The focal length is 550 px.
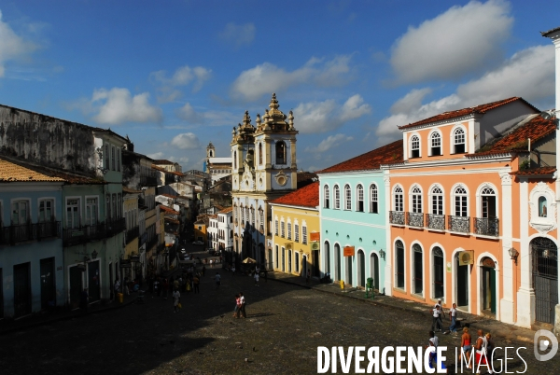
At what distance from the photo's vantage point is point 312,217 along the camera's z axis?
39875 mm

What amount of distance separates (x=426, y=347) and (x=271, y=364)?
5243 millimetres

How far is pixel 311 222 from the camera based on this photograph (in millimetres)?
40125

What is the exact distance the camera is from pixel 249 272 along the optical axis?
48.8 meters

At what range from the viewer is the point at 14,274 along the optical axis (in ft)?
74.0

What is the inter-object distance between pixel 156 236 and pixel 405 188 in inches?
1340

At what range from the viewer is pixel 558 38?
18.7 meters

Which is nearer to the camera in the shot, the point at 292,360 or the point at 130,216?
the point at 292,360

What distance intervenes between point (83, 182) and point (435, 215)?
16.8m

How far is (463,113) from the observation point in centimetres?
2377

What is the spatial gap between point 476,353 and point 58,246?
18542mm

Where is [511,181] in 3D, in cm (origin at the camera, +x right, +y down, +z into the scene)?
(887, -23, 2106)

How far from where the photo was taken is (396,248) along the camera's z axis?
29.0 metres

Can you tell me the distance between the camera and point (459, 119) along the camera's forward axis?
23.8 meters

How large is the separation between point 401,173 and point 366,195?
153 inches

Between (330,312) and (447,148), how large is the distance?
904 centimetres

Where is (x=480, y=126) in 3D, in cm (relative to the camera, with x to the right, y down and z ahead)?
(846, -258, 2327)

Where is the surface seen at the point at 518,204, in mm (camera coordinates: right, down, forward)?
(9041, 655, 20875)

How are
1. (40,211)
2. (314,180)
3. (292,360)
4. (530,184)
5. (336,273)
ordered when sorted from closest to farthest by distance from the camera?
1. (292,360)
2. (530,184)
3. (40,211)
4. (336,273)
5. (314,180)

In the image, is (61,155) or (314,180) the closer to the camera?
(61,155)

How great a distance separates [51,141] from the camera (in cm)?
2778

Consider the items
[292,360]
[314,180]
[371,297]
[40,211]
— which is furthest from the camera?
[314,180]
